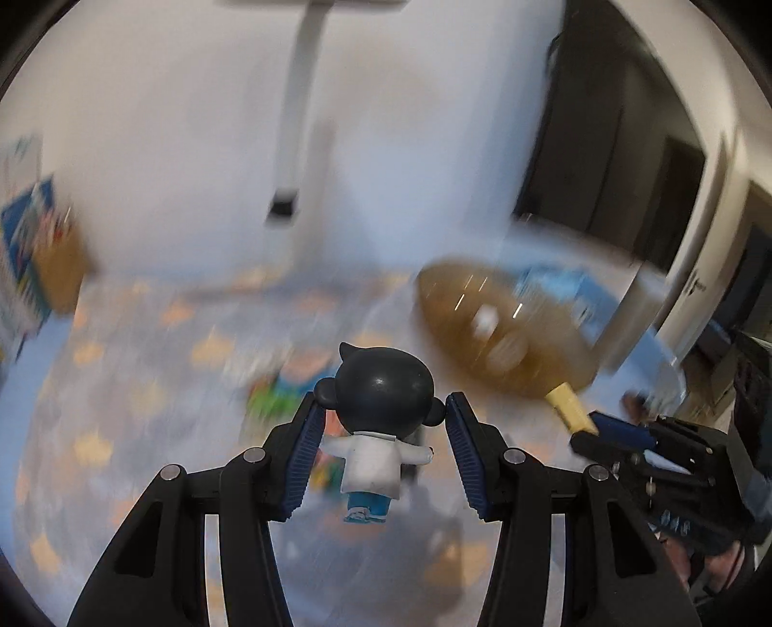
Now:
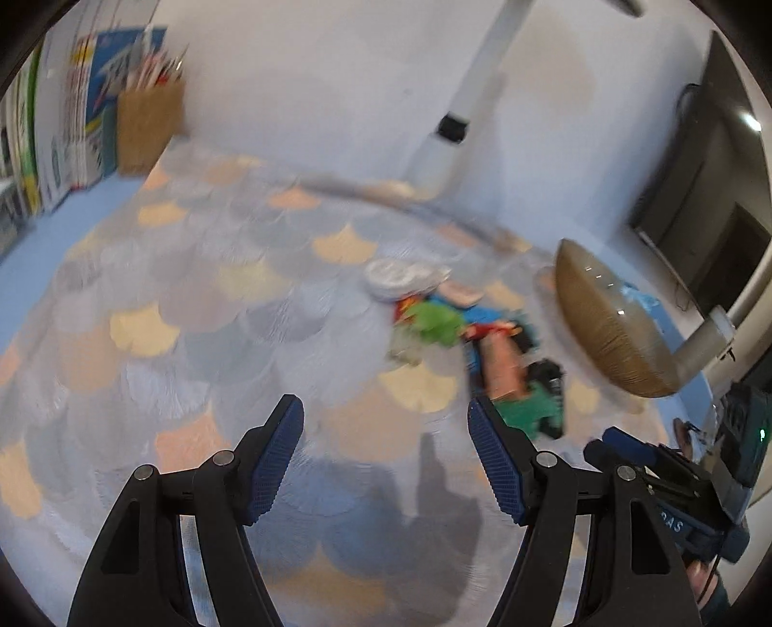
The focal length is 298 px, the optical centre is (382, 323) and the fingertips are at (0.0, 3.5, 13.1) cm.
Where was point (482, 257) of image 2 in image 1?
[342, 313]
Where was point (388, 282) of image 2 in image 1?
[239, 376]
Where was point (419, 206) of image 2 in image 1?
[275, 285]
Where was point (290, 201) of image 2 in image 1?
[173, 316]
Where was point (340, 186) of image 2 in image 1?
[209, 291]
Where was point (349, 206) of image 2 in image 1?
[216, 307]
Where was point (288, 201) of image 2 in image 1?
[172, 316]
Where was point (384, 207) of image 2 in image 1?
[246, 297]
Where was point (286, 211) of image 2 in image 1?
[170, 327]
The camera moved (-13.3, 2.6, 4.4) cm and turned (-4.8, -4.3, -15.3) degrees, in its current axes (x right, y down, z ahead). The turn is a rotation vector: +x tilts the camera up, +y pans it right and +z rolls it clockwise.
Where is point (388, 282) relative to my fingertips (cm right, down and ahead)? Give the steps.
In image 1: (239, 376)
Lens distortion: too large to triangulate
Estimated depth ≈ 23.7 cm
Right of the camera = (x − centre x) × depth / focal length = (388 − 382) × 23.7 / 298 = 0.5 cm
Down from the camera = (y − centre y) × depth / focal length = (282 − 323) × 23.7 / 298 = -3.3 cm
From the fingertips = (right, down, depth) − fingertips = (0.5, -3.3, 23.7) − (0.0, 3.5, 13.1) = (0.5, -6.8, 10.6) cm
Between the fingers? no
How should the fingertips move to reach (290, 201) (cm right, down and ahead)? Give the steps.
In image 1: (173, 316)
Lens distortion: too large to triangulate
Estimated depth ≈ 28.5 cm
Right of the camera ≈ -9.7 cm
Down from the camera ≈ -12.9 cm
From the fingertips = (right, down, depth) − fingertips = (-9.7, -12.9, 28.5) − (0.0, 3.5, 13.1) = (-9.7, -16.4, 15.4) cm
Between the fingers? no
